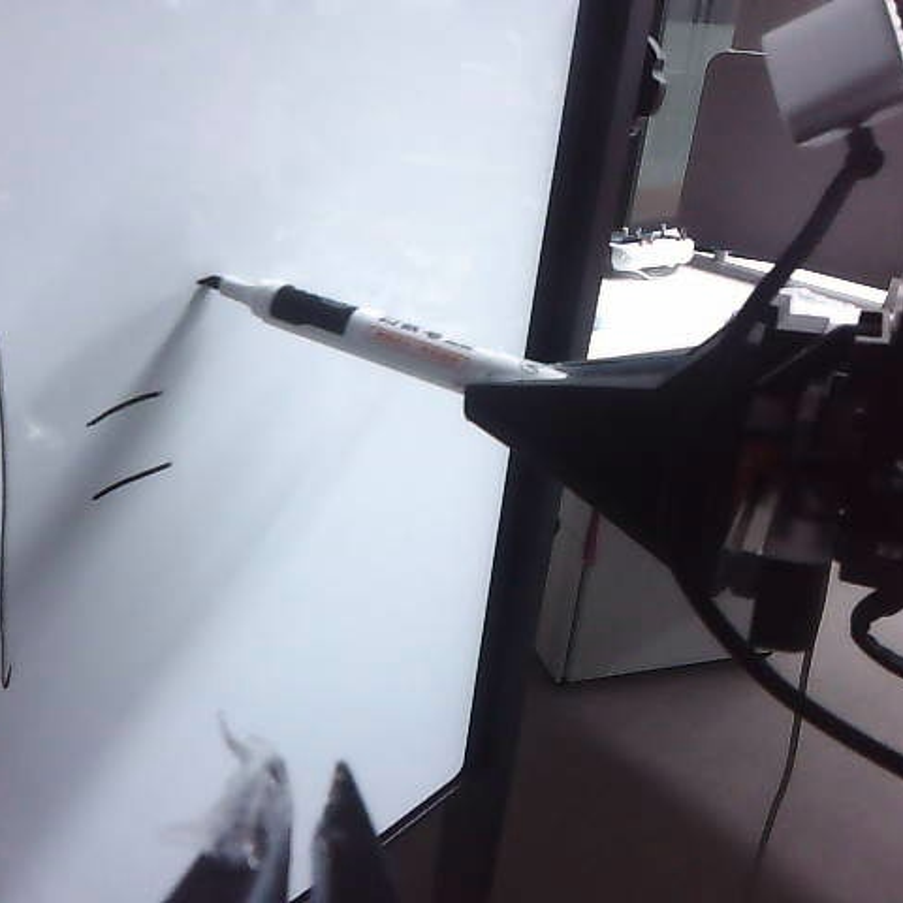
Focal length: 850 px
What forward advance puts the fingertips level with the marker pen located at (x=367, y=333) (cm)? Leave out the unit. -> 18.1
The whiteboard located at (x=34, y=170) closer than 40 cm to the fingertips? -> yes
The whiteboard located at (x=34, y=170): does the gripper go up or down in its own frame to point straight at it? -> up
